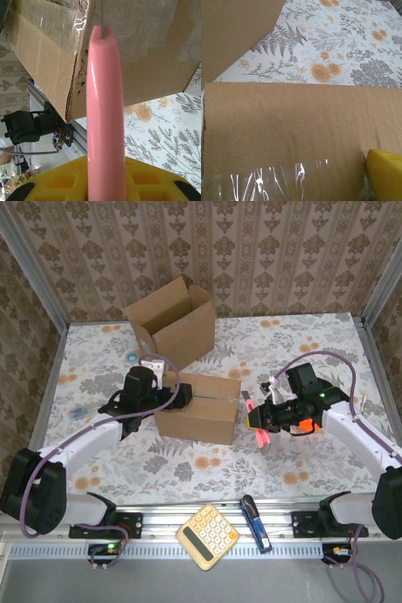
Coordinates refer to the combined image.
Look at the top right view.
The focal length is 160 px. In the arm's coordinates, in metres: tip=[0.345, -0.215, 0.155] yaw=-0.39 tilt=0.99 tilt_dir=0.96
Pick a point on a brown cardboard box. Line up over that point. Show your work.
Brown cardboard box: at (282, 121)
Spot straight below the gripper: (282, 160)
Gap right in the picture ≈ -0.006 m
Gap up in the picture ≈ 0.016 m
Picture right, in the arm's axes = (cos(yaw), sin(yaw)) = (cos(-0.39), sin(-0.39)) = (0.925, -0.380)
Picture up, in the arm's axes = (-sin(yaw), cos(yaw)) = (0.380, 0.925)
Move = gap right * picture right + gap up * picture up = -0.006 * (0.925, -0.380) + 0.016 * (0.380, 0.925) = (0.001, 0.017) m
Goal = tip + move = (0.345, -0.215) + (0.001, 0.017) = (0.346, -0.198) m
Length of the move = sqrt(0.001^2 + 0.017^2) = 0.017 m
Already lined up (within 0.02 m)? 0.017 < 0.02, so yes
